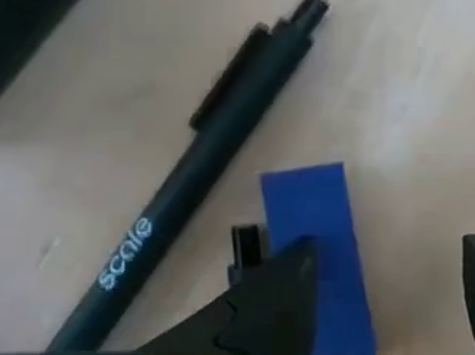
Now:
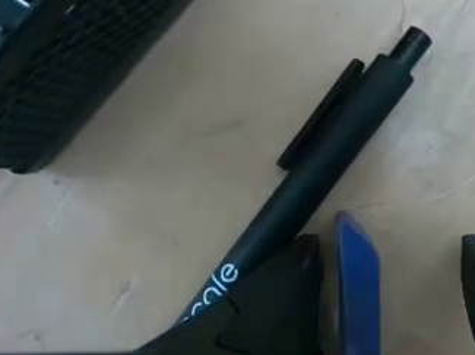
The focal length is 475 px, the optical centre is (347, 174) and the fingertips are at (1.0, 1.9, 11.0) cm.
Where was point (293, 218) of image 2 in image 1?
[204, 170]
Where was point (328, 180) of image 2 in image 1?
[238, 136]
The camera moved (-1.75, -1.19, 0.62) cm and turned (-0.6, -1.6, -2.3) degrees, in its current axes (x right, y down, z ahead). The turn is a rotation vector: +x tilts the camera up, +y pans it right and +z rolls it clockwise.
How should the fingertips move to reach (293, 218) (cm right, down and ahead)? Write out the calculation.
Same point in image 1: (204, 170)
Lens distortion: small
Corrected for the turn = (204, 170) rotated by (0.6, 1.6, 2.3) degrees = (219, 160)
Parallax in x = 219 - 293 = -74 px
Pixels from centre = 219 - 347 = -128 px
Depth = (focal length * move right - pixels from centre * move ahead) / parallax = (475 * (-1.75) - (-128) * 0.62) / (-74) = (-831.25 - (-79.36)) / (-74) = -751.89 / (-74) = 10.2 cm
Right of the camera = (x - centre x) * depth / focal length = (293 - 347) * 10.2 / 475 = -1.2 cm
Down from the camera = (y - centre y) * depth / focal length = (218 - 174) * 10.2 / 475 = 0.9 cm
Offset = (right, down, depth) - fingertips = (-1.2, 0.9, 10.2) - (1.0, 1.9, 11.0) = (-2.2, -1.0, -0.8) cm
Is that point where the fingertips would close? maybe
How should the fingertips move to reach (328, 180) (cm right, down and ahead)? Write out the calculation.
Same point in image 1: (238, 136)
Lens distortion: small
Corrected for the turn = (238, 136) rotated by (0.6, 1.6, 2.3) degrees = (253, 127)
Parallax in x = 253 - 328 = -75 px
Pixels from centre = 253 - 347 = -94 px
Depth = (focal length * move right - pixels from centre * move ahead) / parallax = (475 * (-1.75) - (-94) * 0.62) / (-75) = (-831.25 - (-58.28)) / (-75) = -772.97 / (-75) = 10.3 cm
Right of the camera = (x - centre x) * depth / focal length = (328 - 347) * 10.3 / 475 = -0.4 cm
Down from the camera = (y - centre y) * depth / focal length = (180 - 174) * 10.3 / 475 = 0.1 cm
Offset = (right, down, depth) - fingertips = (-0.4, 0.1, 10.3) - (1.0, 1.9, 11.0) = (-1.4, -1.8, -0.7) cm
Is that point where the fingertips would close? no
